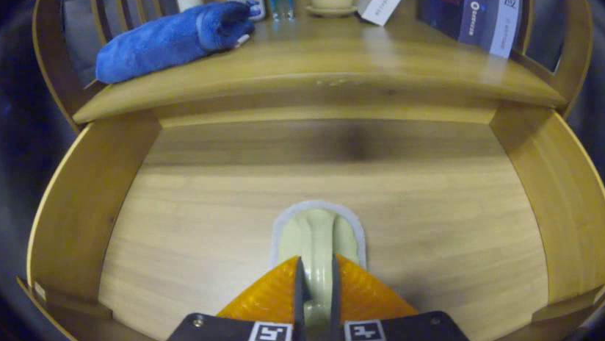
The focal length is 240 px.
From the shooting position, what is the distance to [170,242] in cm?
19.7

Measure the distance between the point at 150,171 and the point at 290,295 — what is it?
25.8cm

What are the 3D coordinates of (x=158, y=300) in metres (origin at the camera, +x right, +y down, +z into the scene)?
(-0.133, 0.135, 0.157)

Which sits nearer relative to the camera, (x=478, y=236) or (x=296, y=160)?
(x=478, y=236)

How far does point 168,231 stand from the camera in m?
0.206

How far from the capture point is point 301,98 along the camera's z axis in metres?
0.267

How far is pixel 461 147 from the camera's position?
246 millimetres

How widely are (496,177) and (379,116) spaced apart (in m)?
0.169

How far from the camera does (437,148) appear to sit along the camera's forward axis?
0.248 meters

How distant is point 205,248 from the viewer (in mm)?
194

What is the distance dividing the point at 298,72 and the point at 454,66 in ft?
0.437

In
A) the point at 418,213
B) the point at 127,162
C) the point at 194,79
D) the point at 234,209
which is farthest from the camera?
the point at 127,162

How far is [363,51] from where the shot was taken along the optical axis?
17.5 cm

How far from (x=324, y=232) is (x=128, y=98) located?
0.698 ft

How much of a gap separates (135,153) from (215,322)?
11.10 inches

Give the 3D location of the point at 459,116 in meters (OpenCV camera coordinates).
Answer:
(0.207, -0.083, 0.263)

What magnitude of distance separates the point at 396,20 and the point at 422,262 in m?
0.378

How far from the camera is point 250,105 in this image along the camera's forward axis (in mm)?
281

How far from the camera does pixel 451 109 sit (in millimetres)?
256

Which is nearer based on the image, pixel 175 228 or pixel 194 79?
pixel 194 79

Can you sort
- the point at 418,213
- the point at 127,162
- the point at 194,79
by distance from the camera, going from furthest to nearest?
the point at 127,162 > the point at 418,213 > the point at 194,79

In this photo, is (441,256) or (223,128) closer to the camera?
(441,256)

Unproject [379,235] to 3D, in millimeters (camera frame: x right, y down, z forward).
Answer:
(64, 63, 188)
